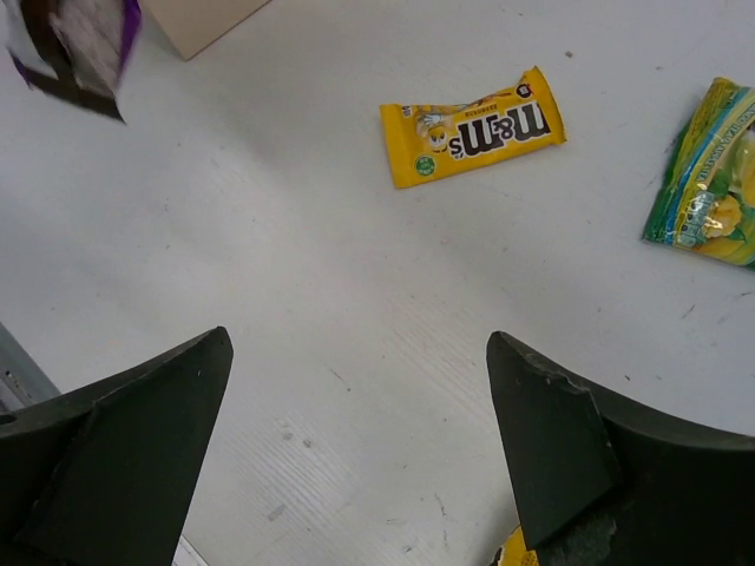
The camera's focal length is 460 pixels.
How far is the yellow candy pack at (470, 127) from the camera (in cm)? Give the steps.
Actual span ~ 13.3 cm
Opposite edges: (388, 148), (556, 106)
Span in the image = sqrt((556 - 388)**2 + (148 - 106)**2) = 173 px
Depth = focal length * actual span / span in the image = 460 * 13.3 / 173 = 35.4 cm
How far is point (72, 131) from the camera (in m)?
0.395
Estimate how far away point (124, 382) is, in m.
0.097
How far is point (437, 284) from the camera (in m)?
0.351
